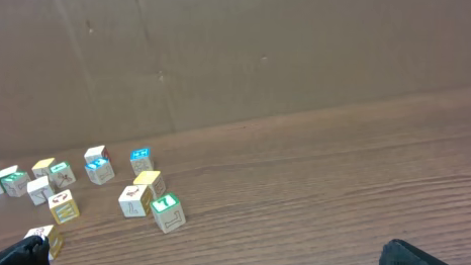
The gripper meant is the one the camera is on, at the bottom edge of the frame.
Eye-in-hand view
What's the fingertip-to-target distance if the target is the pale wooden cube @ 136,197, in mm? About 342 mm.
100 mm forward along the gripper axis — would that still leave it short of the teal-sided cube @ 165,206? Yes.
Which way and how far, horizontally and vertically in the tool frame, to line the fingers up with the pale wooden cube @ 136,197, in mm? The gripper should go 113 mm left and 173 mm down.
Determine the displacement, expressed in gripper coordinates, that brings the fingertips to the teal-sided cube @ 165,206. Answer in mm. Using the gripper's own axes, the move from the fingertips to the teal-sided cube @ 165,206 is 71 mm left, 164 mm down and 242 mm forward.
